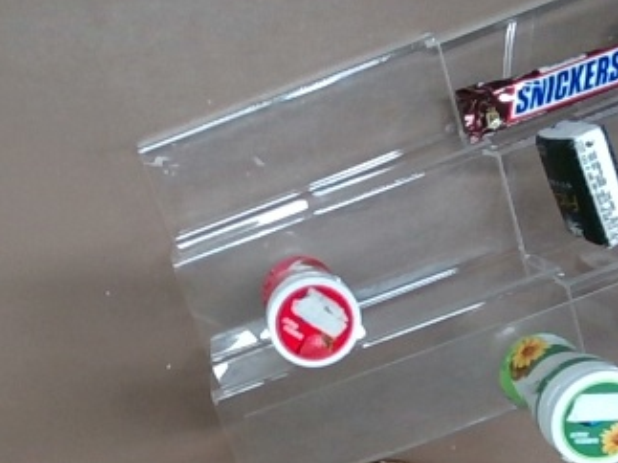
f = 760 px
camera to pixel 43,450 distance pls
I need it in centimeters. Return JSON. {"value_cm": 58.8}
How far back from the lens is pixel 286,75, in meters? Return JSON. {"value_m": 0.561}
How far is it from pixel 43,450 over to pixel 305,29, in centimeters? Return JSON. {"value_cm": 38.4}
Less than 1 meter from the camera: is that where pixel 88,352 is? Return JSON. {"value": true}
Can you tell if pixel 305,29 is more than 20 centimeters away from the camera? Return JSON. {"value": true}
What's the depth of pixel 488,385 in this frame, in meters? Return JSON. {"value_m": 0.515}
